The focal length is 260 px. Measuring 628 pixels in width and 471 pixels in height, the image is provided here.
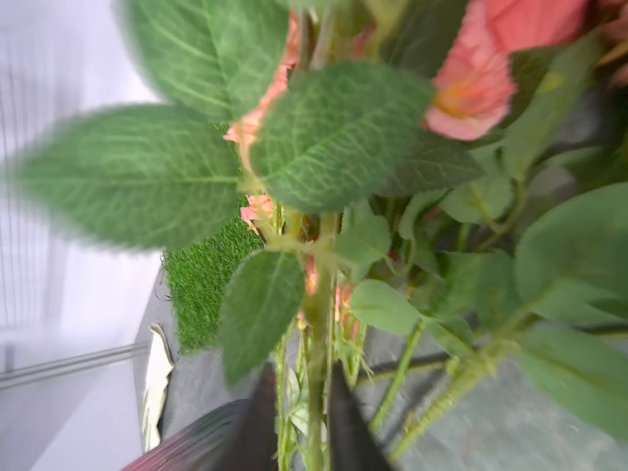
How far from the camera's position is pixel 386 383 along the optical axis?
19.0 cm

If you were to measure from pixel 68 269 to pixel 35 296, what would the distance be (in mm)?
96

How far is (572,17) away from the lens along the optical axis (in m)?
0.100

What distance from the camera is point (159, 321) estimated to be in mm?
574

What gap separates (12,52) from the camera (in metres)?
0.281

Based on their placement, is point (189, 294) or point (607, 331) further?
point (189, 294)

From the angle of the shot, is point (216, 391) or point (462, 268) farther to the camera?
point (216, 391)

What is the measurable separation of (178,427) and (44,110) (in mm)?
517

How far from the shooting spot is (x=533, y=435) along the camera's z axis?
0.136 meters

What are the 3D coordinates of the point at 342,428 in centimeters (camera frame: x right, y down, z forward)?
(0.7, 4.5, 6.7)

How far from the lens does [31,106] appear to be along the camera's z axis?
1.065 ft

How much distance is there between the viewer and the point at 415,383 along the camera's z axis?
0.176 meters

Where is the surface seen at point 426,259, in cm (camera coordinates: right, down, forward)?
(5.9, 1.2, 14.3)

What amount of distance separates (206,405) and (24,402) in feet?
2.042

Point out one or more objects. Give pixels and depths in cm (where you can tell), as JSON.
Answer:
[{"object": "pink flowers", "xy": [468, 93]}, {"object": "green stem", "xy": [314, 326], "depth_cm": 10.2}]

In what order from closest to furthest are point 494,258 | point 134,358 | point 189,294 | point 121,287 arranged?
point 494,258 → point 189,294 → point 121,287 → point 134,358

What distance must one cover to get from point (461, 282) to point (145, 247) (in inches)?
5.31

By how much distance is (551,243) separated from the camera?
104 mm
